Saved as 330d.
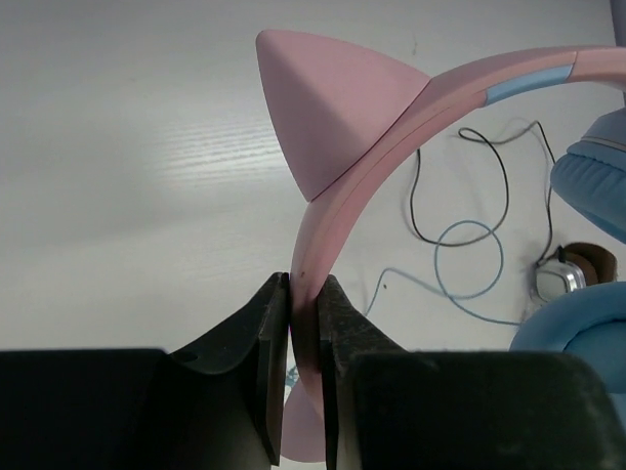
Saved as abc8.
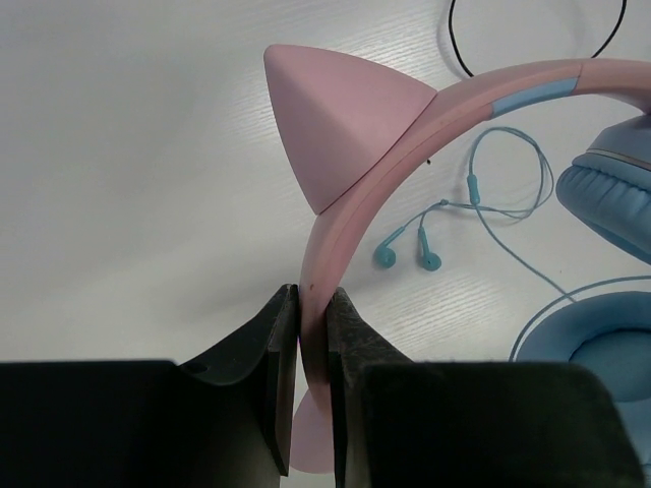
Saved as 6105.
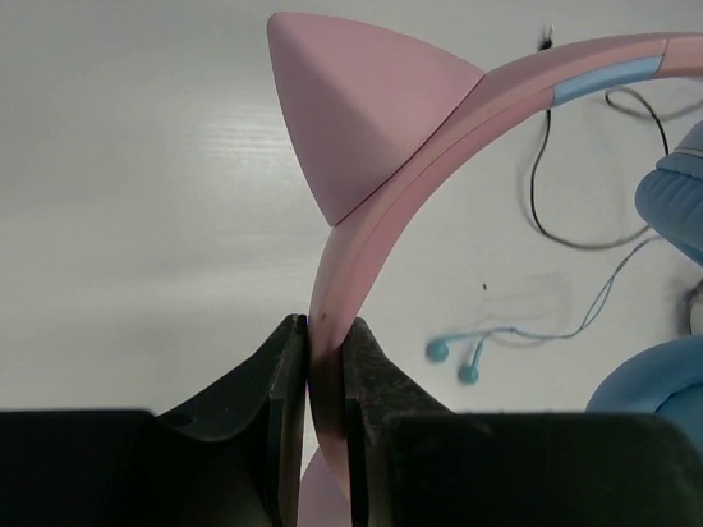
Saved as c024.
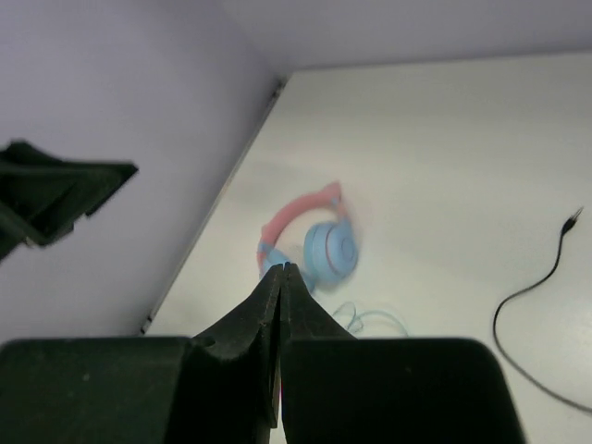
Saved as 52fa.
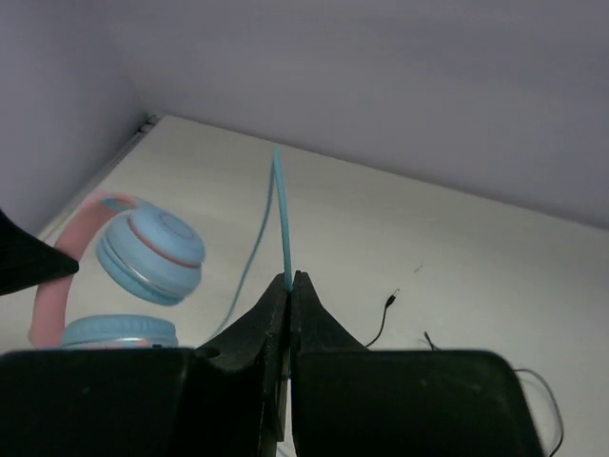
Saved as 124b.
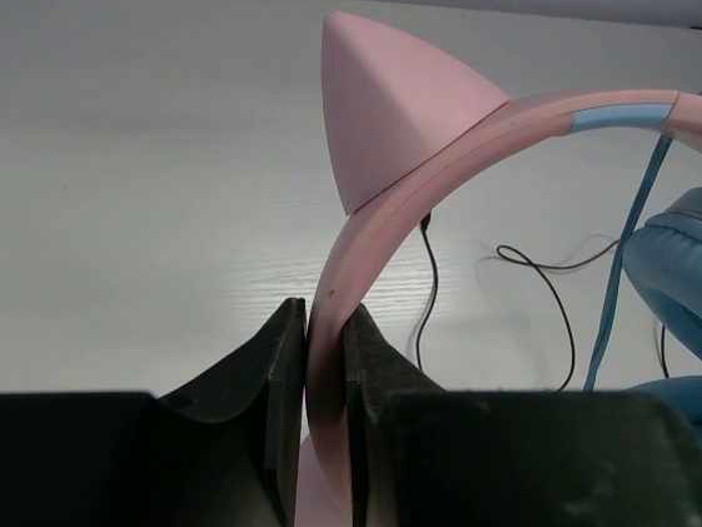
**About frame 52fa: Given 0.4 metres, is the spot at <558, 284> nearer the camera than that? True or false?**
False.

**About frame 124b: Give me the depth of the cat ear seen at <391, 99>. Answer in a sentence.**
It's about 0.108 metres away.

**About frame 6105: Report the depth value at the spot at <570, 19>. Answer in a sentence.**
It's about 0.472 metres away.

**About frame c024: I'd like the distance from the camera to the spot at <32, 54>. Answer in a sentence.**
It's 0.581 metres away.

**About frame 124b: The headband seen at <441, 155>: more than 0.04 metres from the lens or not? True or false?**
True.

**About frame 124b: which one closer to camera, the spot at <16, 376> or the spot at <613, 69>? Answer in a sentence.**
The spot at <16, 376> is nearer the lens.

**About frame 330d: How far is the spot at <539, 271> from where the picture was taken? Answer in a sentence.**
The depth is 0.557 metres.

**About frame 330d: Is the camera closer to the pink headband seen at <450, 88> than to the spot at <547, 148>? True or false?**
True.

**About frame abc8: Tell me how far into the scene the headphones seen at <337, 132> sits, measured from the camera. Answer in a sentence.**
The camera is 0.109 metres from the headphones seen at <337, 132>.

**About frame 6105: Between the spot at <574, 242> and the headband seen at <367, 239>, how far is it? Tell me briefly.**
Roughly 0.414 metres.

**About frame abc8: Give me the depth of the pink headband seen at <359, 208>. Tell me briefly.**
Depth: 0.112 metres.

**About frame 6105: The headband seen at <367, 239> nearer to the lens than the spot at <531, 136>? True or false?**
True.

